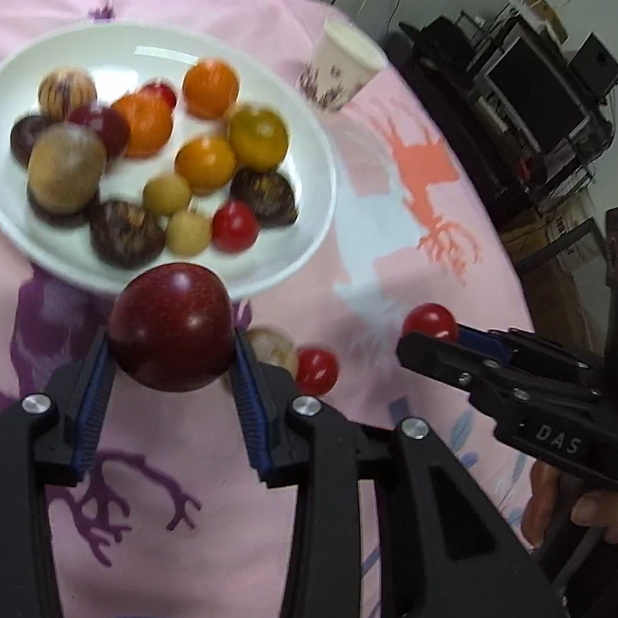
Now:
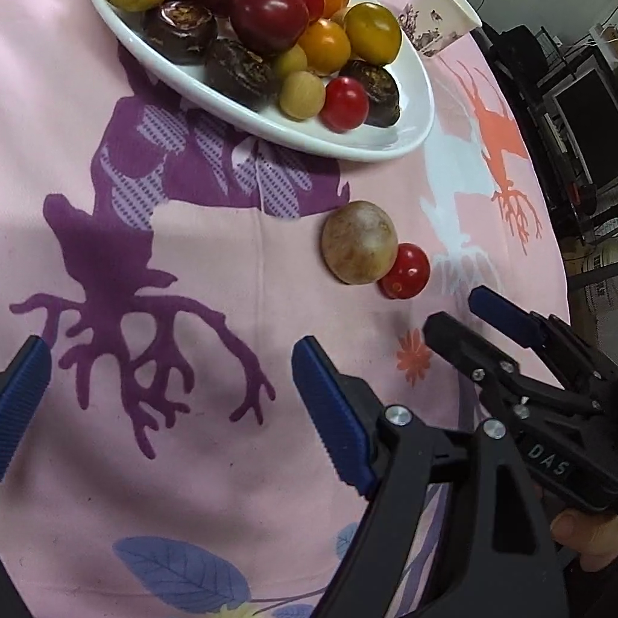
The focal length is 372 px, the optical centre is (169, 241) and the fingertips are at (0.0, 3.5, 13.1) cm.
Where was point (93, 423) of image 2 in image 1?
[58, 548]
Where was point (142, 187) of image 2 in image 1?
[56, 364]
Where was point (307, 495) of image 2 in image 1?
[250, 570]
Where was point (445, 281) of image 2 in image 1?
[367, 357]
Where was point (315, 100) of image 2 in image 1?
[200, 240]
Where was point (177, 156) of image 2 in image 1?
[79, 332]
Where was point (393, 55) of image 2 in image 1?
[280, 158]
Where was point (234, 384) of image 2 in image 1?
[163, 504]
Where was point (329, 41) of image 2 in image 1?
[210, 162]
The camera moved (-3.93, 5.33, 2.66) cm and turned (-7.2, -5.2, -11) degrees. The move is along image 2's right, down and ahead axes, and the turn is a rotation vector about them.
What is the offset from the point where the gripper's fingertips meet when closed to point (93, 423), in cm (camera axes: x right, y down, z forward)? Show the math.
Match in image 1: (58, 548)
Lens distortion: too large to triangulate
Estimated depth ≈ 12.8 cm
Right of the camera ≈ -2.9 cm
Down from the camera ≈ 7.0 cm
From the fingertips = (right, down, depth) − fingertips = (-2.9, 7.0, 12.8) − (0.0, 3.5, 13.1) = (-2.9, 3.5, -0.3) cm
Between the fingers? no
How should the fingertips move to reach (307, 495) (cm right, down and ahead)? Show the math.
Match in image 1: (250, 570)
Lens distortion: too large to triangulate
Estimated depth ≈ 13.5 cm
Right of the camera ≈ 6.4 cm
Down from the camera ≈ 11.9 cm
From the fingertips = (right, down, depth) − fingertips = (6.4, 11.9, 13.5) − (0.0, 3.5, 13.1) = (6.4, 8.4, 0.4) cm
Between the fingers? no
